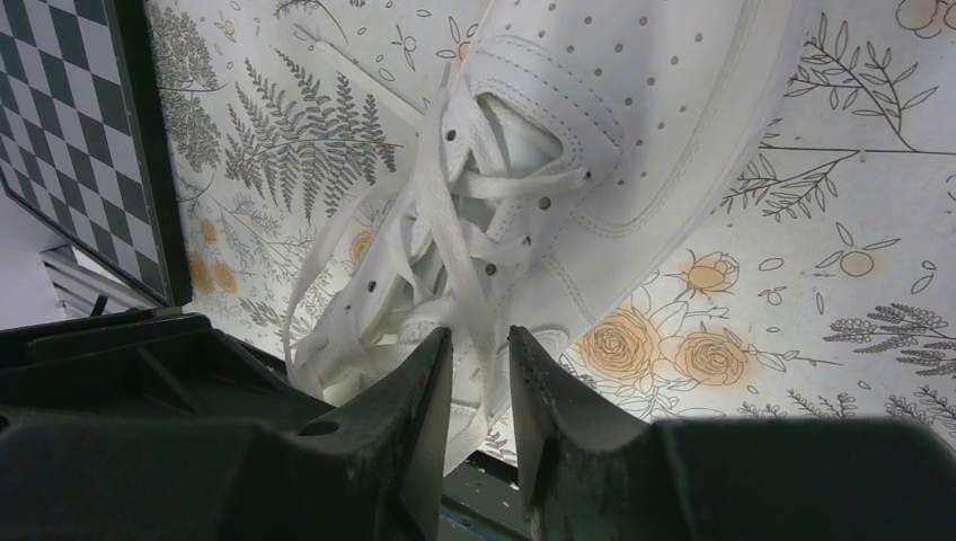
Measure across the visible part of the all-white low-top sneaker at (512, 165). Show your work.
Real size ≈ 9.3 cm
Opposite edges: (431, 104), (652, 270)
Size in the image = √((652 − 431)² + (270 − 104)²) = 276 px
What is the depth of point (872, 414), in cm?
18.3
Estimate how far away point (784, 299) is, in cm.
18.4
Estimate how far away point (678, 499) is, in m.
0.031
